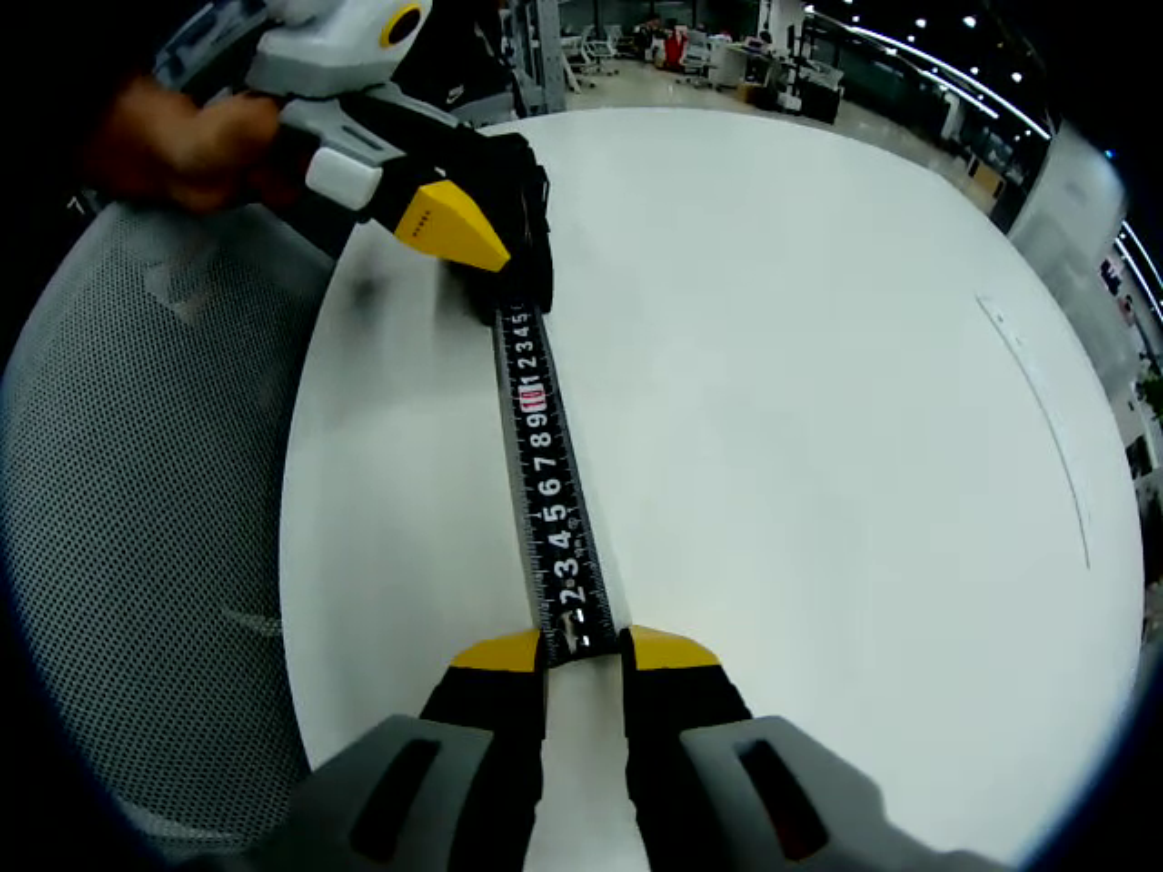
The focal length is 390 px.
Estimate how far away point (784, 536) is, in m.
0.140
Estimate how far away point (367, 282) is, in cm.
22.5
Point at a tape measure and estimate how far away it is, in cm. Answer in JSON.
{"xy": [567, 589], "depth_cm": 12.0}
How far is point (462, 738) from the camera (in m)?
0.054
